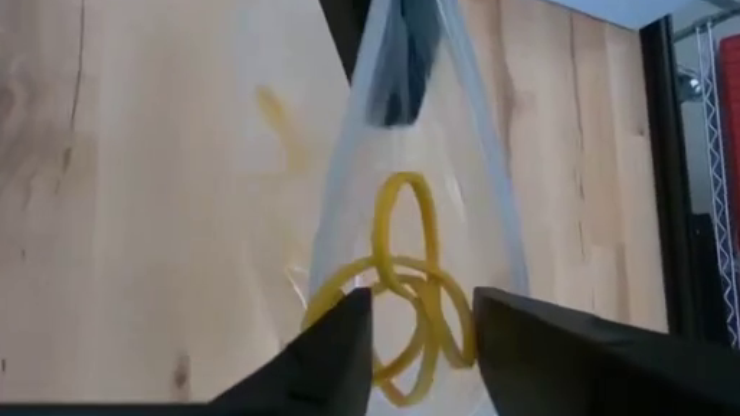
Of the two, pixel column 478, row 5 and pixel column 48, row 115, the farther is pixel column 478, row 5.
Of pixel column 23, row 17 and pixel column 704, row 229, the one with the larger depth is pixel column 704, row 229.
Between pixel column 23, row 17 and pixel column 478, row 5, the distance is 29.1 centimeters.
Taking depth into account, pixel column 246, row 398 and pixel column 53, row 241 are 20.9 centimeters apart.
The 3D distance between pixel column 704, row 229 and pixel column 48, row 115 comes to 85.4 centimeters.
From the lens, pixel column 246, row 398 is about 5.6 centimeters away.
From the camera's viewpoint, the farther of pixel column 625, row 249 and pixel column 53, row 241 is pixel column 625, row 249.
